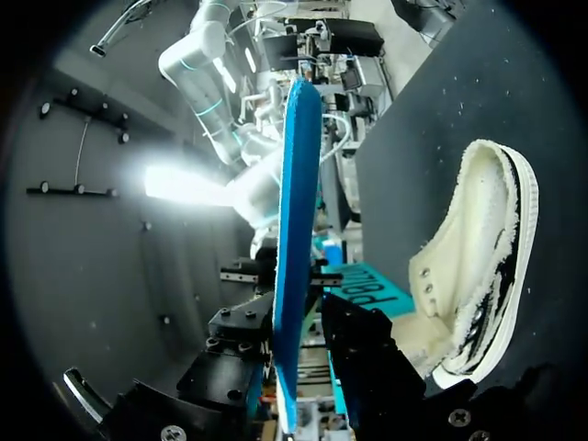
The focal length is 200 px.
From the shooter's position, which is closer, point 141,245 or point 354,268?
point 354,268

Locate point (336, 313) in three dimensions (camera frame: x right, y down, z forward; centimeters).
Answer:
(1.8, 4.3, 8.7)

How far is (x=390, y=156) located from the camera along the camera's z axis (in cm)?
37.8

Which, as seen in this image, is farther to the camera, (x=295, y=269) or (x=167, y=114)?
(x=167, y=114)

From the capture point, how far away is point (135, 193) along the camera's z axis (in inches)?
76.57

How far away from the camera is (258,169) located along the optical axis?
1.118ft

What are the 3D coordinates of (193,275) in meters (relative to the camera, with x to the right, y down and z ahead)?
(-2.074, 0.960, 3.307)

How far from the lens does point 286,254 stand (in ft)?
0.21

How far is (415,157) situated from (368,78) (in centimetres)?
173.8

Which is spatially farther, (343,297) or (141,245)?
(141,245)

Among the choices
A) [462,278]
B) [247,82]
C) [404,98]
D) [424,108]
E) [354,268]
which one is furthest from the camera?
[247,82]

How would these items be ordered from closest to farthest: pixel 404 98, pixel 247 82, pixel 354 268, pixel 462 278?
pixel 462 278, pixel 404 98, pixel 354 268, pixel 247 82

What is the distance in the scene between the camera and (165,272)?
2.57 meters

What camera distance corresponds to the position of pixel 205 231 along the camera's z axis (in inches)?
149.18

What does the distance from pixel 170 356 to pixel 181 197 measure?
2723mm

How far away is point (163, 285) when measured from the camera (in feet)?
8.17

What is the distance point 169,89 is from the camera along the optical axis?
197.7 cm

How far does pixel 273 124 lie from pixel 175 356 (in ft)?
12.47

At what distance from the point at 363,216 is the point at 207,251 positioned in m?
3.92

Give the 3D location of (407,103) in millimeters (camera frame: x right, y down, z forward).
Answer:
(187, -213, 249)

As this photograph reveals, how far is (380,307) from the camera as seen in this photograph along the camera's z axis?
31.0 cm

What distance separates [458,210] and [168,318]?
3664 millimetres

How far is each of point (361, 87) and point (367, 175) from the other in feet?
4.97
